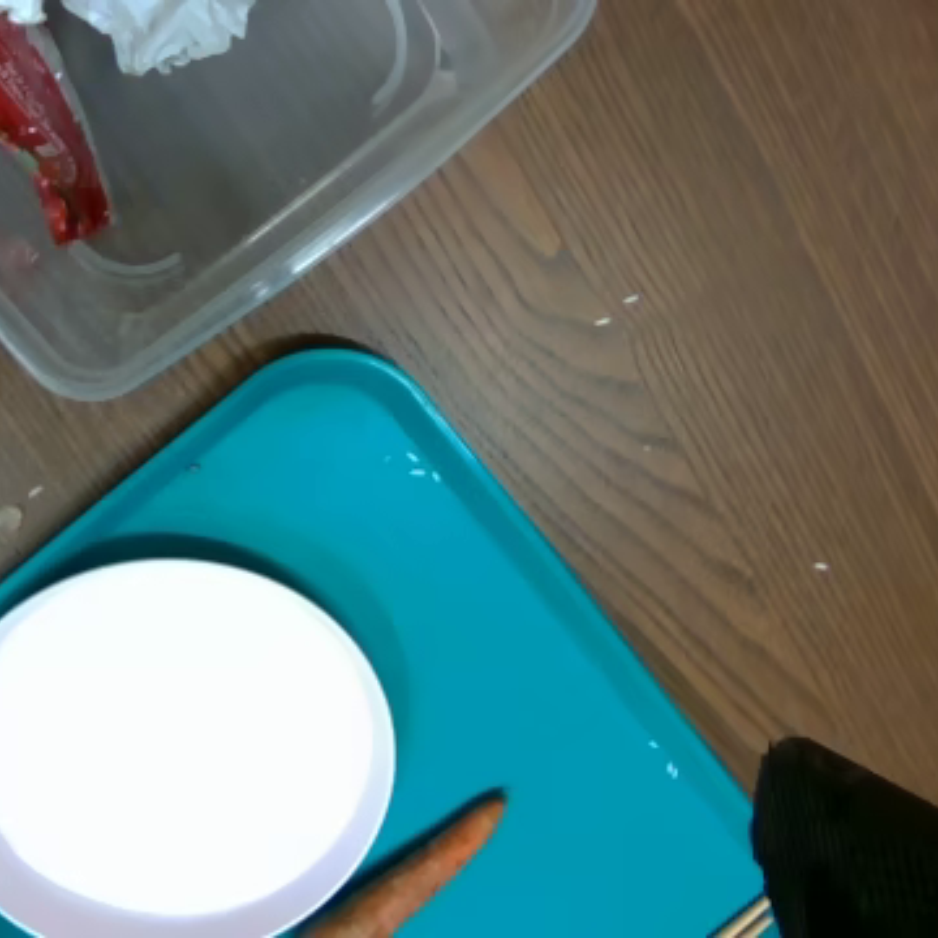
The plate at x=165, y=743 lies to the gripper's left.
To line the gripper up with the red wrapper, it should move 110 mm to the left and 60 mm up.
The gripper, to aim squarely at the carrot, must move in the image down.
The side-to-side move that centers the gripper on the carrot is 30 mm to the right.
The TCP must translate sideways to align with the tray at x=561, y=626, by 92 mm to the right.
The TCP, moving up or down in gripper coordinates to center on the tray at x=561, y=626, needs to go 157 mm down.
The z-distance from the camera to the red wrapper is 262 mm.
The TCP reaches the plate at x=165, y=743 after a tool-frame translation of 80 mm to the left, 187 mm down and 199 mm forward.
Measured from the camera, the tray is 379 mm away.
